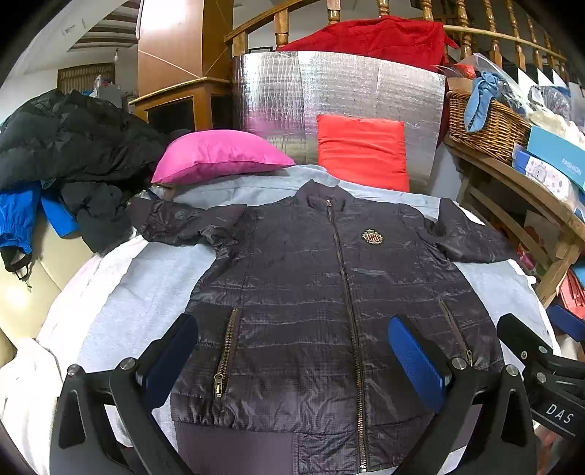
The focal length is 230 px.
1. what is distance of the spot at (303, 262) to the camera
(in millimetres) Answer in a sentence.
It's roughly 406 mm from the lens.
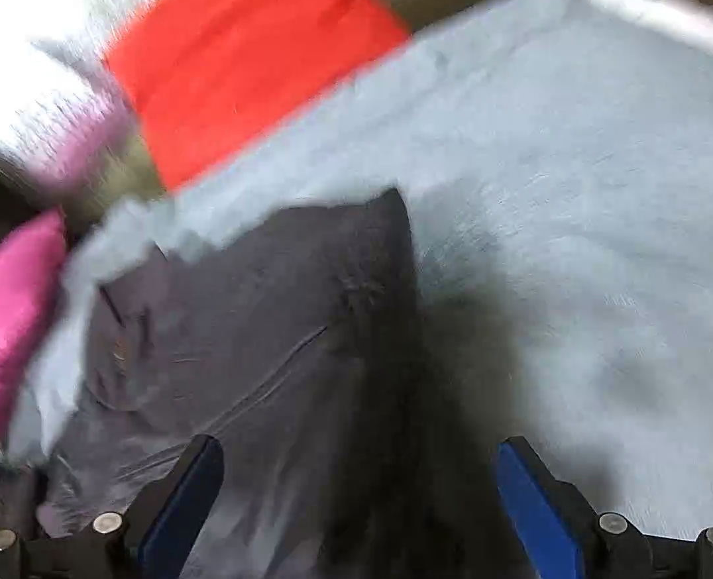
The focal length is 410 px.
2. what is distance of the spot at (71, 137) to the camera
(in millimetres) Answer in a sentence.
It's roughly 634 mm from the lens.
